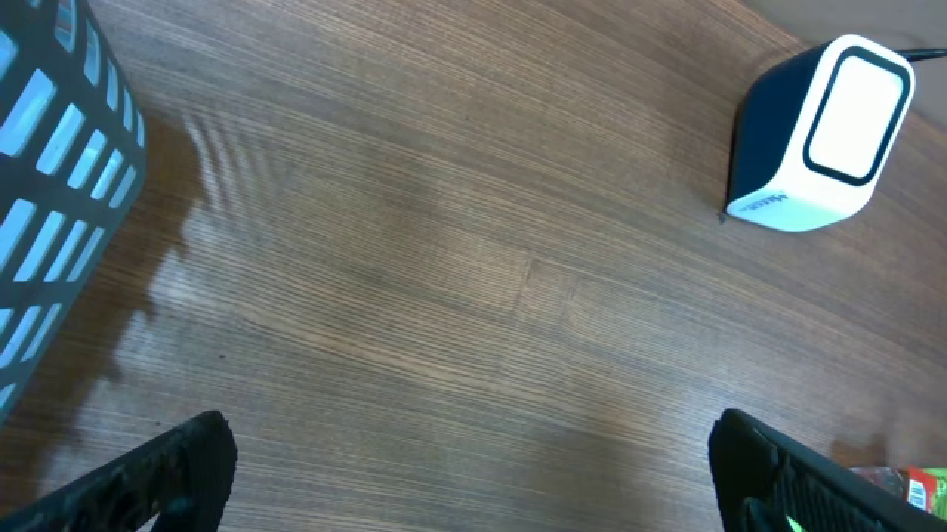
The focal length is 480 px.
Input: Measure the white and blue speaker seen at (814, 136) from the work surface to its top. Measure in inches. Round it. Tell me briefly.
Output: It's 3 inches tall.
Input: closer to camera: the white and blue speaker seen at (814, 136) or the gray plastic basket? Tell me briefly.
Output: The gray plastic basket is in front.
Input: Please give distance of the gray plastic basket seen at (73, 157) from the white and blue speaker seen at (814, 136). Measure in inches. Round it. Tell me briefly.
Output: Around 17 inches, point to point.
